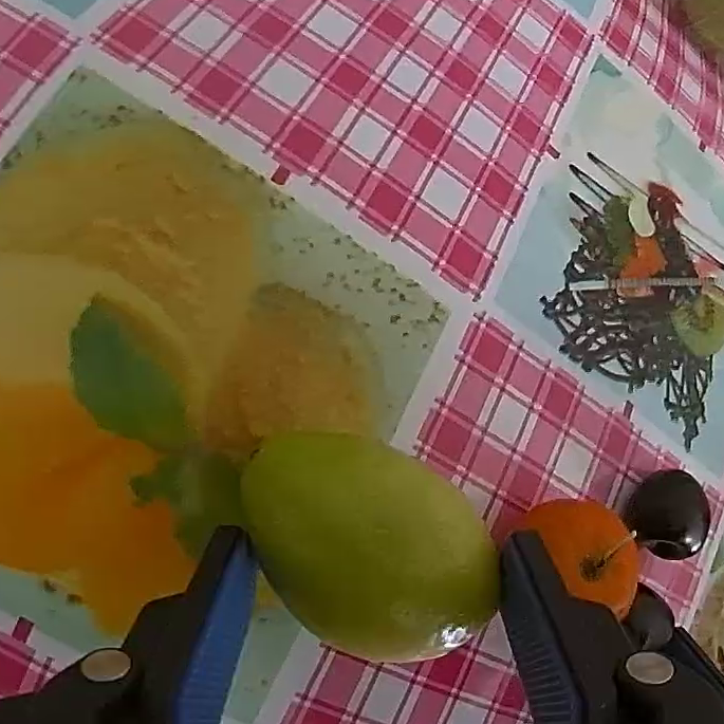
Compute the depth of the green pear-shaped fruit at 378,554 in camera coordinates.
A: 0.017 metres B: 0.103 metres C: 0.030 metres D: 0.056 metres
B
Any idea how wide the green pear-shaped fruit at 378,554 is?
A: 0.165 metres B: 0.077 metres C: 0.036 metres D: 0.017 metres
C
how long is the green pear-shaped fruit at 378,554 actually, not in the image
A: 0.109 metres B: 0.052 metres
B
